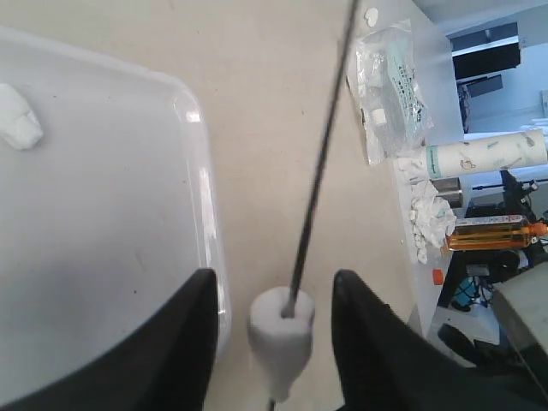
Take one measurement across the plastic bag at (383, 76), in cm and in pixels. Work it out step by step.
True span ≈ 21.4 cm
Endpoints: (374, 32), (401, 153)
Span in the image = sqrt((401 - 374)^2 + (153 - 32)^2) = 124 px
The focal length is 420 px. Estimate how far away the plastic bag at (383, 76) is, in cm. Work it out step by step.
Distance = focal length * true span / span in the image = 420 * 21.4 / 124 = 72.5 cm
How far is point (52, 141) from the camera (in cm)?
21.3
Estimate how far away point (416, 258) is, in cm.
85.8
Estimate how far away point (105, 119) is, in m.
0.244
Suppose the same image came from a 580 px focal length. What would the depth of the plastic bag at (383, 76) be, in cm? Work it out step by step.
Distance = focal length * true span / span in the image = 580 * 21.4 / 124 = 100.1 cm
